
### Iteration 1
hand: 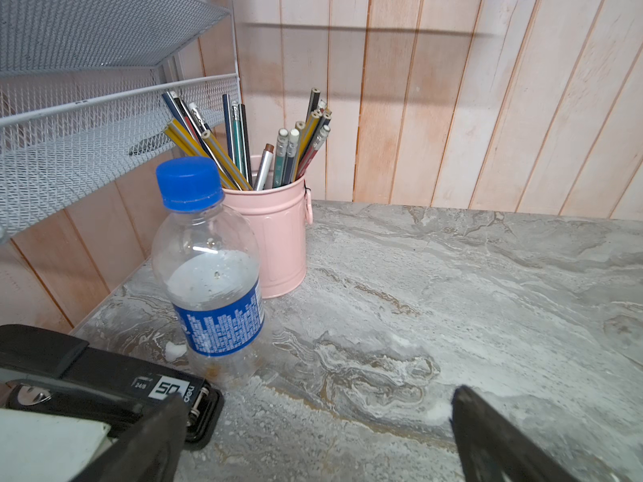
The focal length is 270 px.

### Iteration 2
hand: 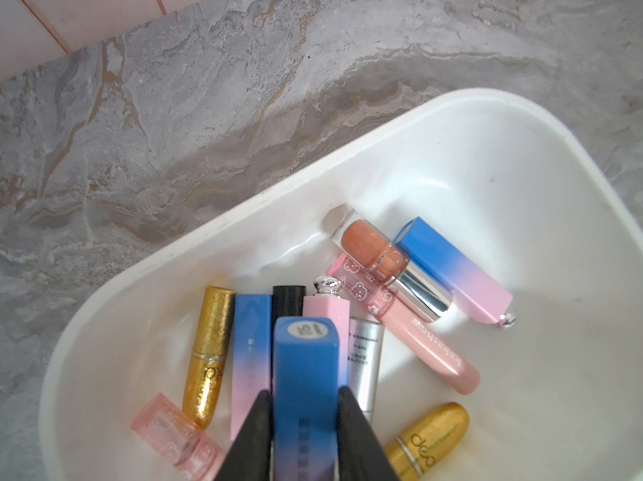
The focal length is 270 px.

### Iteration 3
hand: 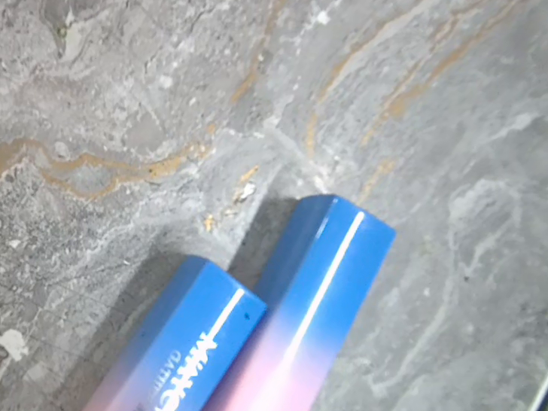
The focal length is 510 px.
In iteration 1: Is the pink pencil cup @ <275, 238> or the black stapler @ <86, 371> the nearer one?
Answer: the black stapler
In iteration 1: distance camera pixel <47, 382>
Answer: 164 millimetres
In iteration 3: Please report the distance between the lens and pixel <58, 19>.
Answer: 123 millimetres
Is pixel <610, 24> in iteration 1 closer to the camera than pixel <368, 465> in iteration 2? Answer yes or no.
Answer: no
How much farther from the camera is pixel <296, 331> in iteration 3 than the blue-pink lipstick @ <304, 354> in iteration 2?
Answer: 54 millimetres
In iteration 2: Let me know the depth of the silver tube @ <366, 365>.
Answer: 150 millimetres
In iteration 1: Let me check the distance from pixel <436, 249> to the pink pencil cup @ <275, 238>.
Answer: 221 millimetres
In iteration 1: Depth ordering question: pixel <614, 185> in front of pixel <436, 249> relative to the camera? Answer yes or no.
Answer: no
